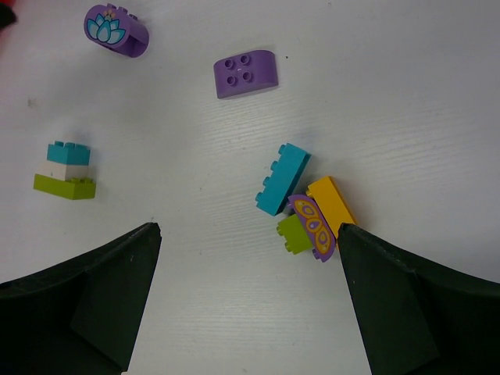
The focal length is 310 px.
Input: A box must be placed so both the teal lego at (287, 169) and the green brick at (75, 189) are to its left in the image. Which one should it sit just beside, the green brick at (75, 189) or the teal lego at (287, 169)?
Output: The teal lego
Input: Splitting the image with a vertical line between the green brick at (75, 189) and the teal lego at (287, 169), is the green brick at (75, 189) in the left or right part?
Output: Left
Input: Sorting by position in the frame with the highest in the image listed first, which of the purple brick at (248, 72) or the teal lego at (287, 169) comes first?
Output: The purple brick
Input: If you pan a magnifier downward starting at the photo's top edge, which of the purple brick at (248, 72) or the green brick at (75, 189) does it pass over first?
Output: The purple brick
